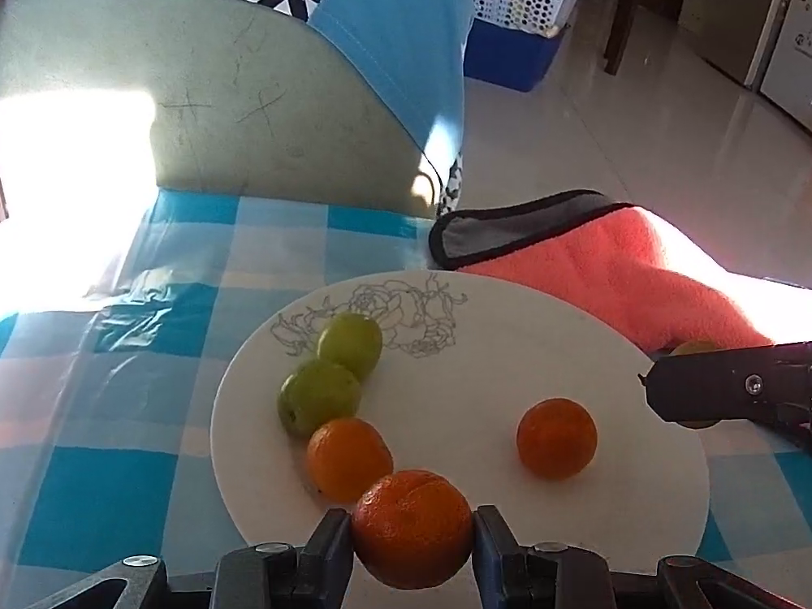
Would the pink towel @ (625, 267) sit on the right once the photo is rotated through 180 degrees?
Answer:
No.
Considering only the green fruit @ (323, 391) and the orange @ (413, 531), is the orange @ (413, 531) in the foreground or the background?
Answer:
The foreground.
